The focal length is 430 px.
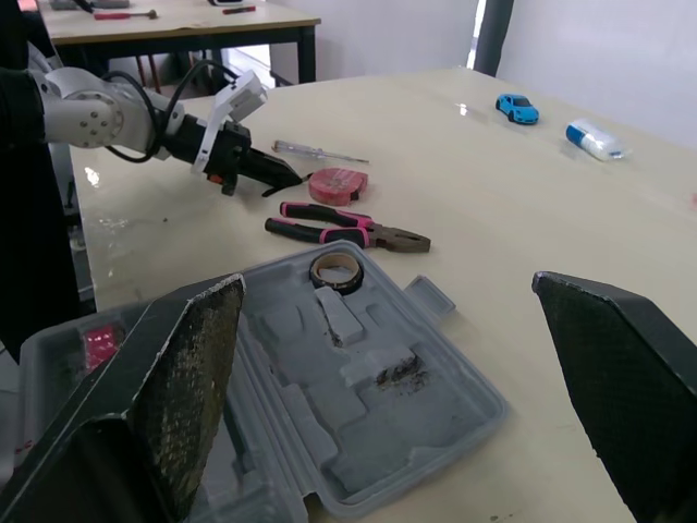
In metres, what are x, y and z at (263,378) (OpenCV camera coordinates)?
(-0.052, 0.071, 0.258)

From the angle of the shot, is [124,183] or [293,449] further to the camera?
[124,183]

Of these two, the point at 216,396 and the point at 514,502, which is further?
the point at 514,502

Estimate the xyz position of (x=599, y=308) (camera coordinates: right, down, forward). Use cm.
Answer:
(4.5, 0.9, 7.6)

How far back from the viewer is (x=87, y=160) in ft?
1.729

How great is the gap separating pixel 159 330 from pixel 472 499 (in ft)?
0.687

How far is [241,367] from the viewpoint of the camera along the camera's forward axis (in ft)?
0.870

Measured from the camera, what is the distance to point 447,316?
1.064ft

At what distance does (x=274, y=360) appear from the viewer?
0.275 m

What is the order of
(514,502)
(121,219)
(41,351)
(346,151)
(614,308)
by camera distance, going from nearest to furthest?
(614,308)
(514,502)
(41,351)
(121,219)
(346,151)

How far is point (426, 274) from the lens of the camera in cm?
36.7

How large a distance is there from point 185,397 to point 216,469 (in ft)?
0.580

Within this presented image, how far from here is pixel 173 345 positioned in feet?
0.214

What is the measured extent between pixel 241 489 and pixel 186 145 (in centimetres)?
33.9

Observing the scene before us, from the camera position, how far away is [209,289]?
0.082 m

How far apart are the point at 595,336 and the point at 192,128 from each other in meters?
0.434

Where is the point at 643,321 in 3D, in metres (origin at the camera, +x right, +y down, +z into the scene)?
(0.048, 0.010, 0.069)

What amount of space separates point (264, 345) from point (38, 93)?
27.9cm

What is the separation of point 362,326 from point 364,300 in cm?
3.1

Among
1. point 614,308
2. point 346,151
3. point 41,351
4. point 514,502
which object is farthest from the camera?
point 346,151

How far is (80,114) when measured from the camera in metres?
0.362

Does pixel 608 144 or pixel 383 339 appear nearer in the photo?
pixel 383 339

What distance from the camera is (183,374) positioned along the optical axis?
0.068m
